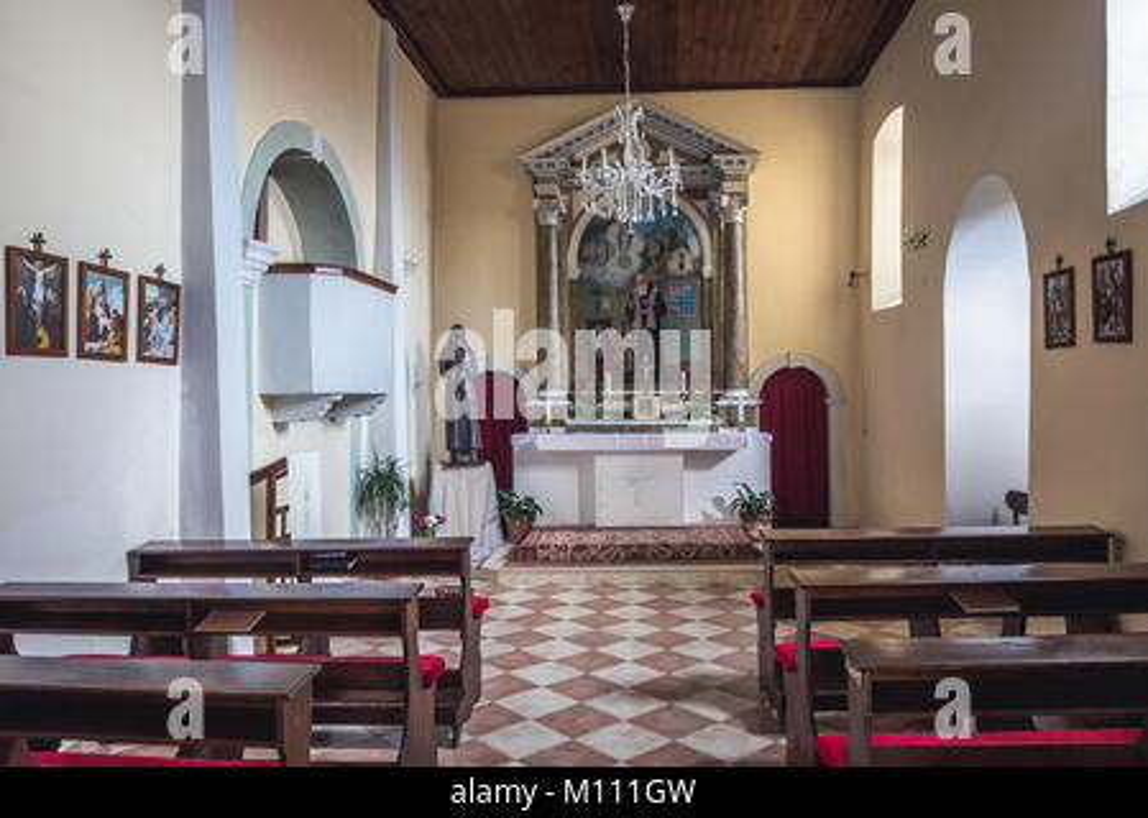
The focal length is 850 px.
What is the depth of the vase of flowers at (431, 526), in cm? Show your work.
Edge pixels: (412, 524), (445, 524)
Real size ≈ 30.7 cm
Apparent size = 445 - 412 = 33 px
Depth = focal length × real size / apparent size = 850 × 30.7 / 33 = 790.8 cm
